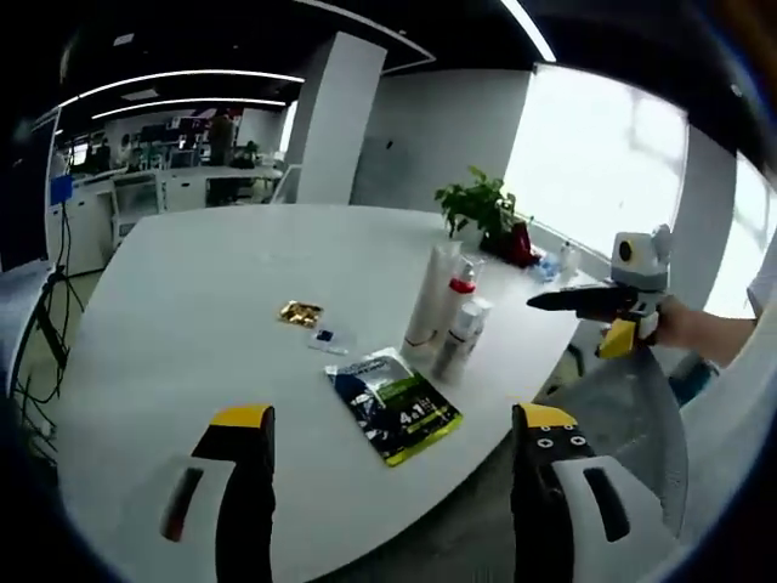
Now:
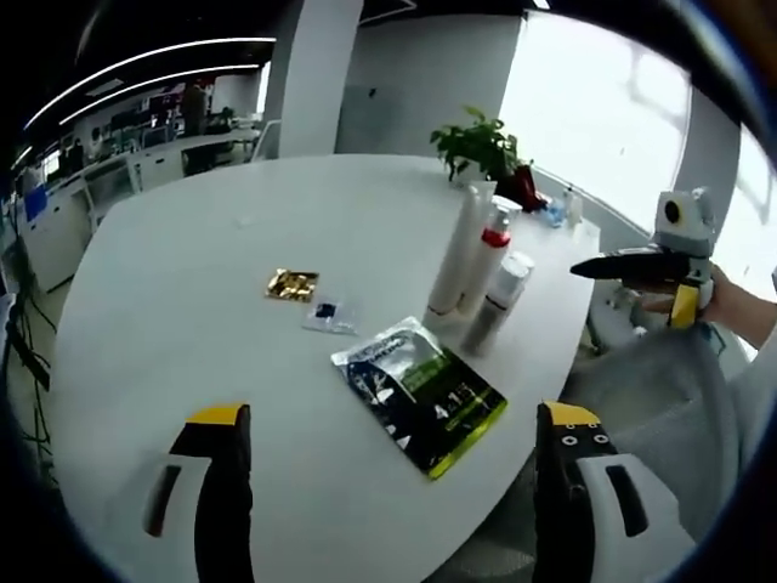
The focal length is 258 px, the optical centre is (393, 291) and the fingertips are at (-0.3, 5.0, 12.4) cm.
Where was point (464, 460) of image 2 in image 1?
[420, 456]
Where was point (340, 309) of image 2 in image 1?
[336, 336]
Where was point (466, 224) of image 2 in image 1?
[434, 274]
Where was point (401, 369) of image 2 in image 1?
[378, 383]
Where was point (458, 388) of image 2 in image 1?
[422, 401]
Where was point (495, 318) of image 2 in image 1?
[456, 350]
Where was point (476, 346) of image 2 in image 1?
[441, 372]
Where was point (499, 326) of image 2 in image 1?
[462, 356]
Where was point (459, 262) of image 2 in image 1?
[429, 305]
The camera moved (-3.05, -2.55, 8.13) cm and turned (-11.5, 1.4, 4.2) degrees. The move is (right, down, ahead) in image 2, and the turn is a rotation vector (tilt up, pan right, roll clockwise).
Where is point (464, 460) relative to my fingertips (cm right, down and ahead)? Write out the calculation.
Match in image 1: (420, 456)
Lens distortion: large, but it has little effect on this depth
Corrected for the turn = (420, 456) rotated by (11.5, -1.4, -4.2) degrees = (420, 388)
Disparity in y = 388 − 460 = -72 px
Pixels from centre = 388 − 291 = 97 px
Depth = (focal length × move down − pixels from centre × move ahead) ÷ disparity = (258 × (-2.55) − 97 × 8.13) ÷ (-72) = (-657.9 − 788.61) ÷ (-72) = -1446.51 ÷ (-72) = 20.1 cm
Right of the camera ≈ 6.7 cm
Down from the camera ≈ 16.2 cm
From the fingertips = (right, down, depth) − fingertips = (6.7, 16.2, 20.1) − (-0.3, 5.0, 12.4) = (7.0, 11.2, 7.7) cm
If I closed now, would that point be between the fingertips? no
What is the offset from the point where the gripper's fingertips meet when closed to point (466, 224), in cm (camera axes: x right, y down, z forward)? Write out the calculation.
Match in image 1: (434, 274)
Lens distortion: too large to triangulate
Estimated depth ≈ 22.6 cm
Right of the camera ≈ 6.7 cm
Down from the camera ≈ -6.2 cm
From the fingertips = (right, down, depth) − fingertips = (6.7, -6.2, 22.6) − (-0.3, 5.0, 12.4) = (7.0, -11.2, 10.2) cm
If I closed now, would that point be between the fingertips? no
